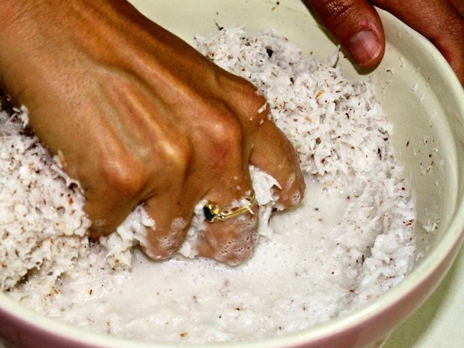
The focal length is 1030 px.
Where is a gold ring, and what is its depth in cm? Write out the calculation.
Pixel: (226, 213)
Endpoints: (203, 215), (254, 204)
Size in the image = √((254 - 203)² + (215 - 204)²) = 52 px
True size ≈ 1.9 cm
Depth = focal length × true size / size in the image = 1030 × 1.9 / 52 = 37.6 cm
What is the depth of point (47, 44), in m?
0.35
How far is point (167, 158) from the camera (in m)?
0.35
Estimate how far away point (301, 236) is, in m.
0.41
